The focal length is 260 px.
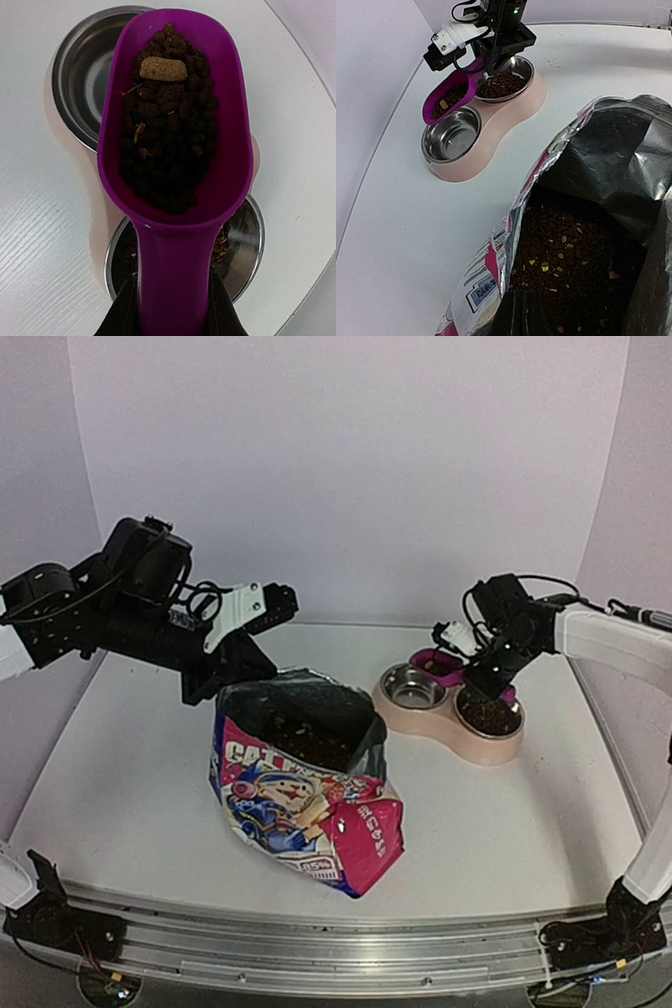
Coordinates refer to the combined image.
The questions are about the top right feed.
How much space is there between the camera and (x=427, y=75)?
0.698 metres

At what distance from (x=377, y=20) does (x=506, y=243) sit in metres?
0.738

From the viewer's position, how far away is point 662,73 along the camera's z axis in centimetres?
45.6

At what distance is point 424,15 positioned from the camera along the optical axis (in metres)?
0.739

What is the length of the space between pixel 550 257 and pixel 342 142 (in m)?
0.558

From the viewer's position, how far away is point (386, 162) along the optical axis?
0.601 meters

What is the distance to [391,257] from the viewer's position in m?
0.482

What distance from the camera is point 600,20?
595 mm

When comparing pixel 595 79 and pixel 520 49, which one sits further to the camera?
pixel 595 79

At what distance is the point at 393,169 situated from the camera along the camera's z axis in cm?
58.3

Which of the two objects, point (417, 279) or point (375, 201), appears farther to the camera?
point (375, 201)

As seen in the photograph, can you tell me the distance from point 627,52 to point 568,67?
0.147 m

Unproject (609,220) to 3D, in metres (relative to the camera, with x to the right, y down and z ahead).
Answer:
(0.119, 0.059, 0.273)

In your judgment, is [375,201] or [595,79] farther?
[375,201]

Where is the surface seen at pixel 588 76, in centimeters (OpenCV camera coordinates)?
(17.8, -19.6, 51.2)

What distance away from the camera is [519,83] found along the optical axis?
0.520 m

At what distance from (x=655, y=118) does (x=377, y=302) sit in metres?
0.567
